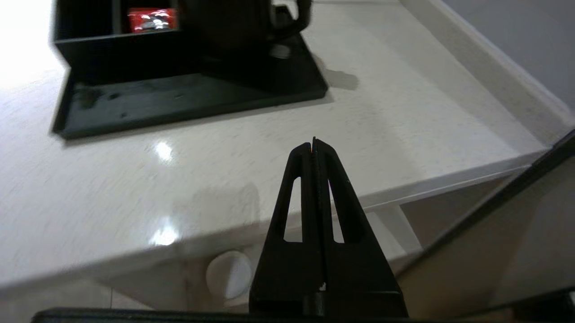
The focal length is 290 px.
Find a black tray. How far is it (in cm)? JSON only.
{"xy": [179, 101], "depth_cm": 38.5}
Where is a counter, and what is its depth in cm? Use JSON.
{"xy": [224, 171], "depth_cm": 32.8}
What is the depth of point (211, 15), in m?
0.356
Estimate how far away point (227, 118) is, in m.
0.376
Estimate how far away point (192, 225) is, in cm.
28.9
